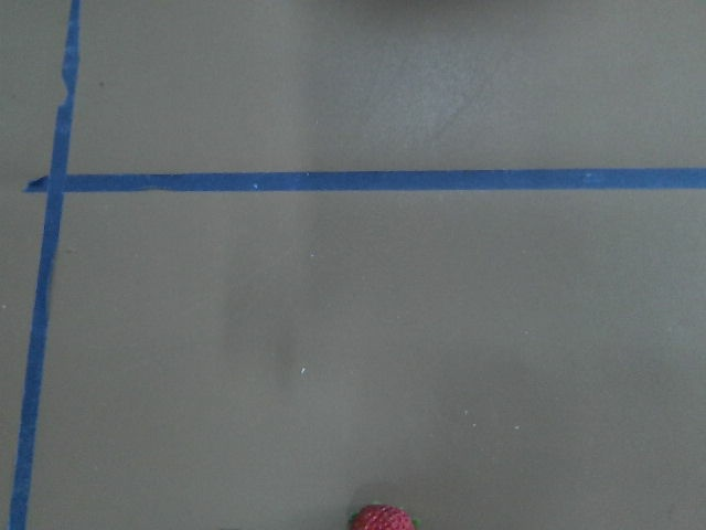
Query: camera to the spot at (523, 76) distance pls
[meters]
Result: 0.254 meters.
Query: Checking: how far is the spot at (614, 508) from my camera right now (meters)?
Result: 0.223 meters.
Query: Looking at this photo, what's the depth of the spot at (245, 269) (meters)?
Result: 0.258 meters.
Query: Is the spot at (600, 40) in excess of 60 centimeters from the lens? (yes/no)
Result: No.
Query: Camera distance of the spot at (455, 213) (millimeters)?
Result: 249 millimeters.
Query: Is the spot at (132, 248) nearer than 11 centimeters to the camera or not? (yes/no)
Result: No.
